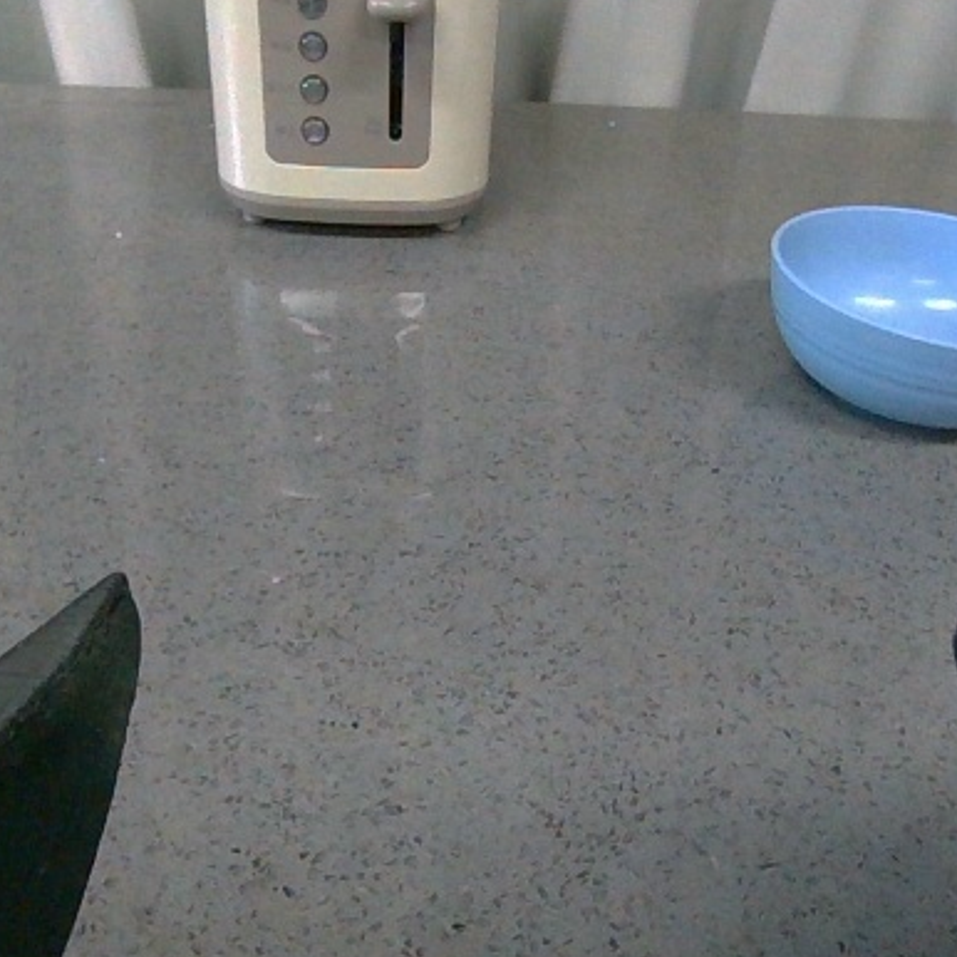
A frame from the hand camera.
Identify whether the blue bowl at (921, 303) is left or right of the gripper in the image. right
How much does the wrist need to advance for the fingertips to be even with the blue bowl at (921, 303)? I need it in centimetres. 33.8 centimetres
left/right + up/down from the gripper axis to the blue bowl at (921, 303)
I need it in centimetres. right: 21.2 centimetres / down: 11.8 centimetres
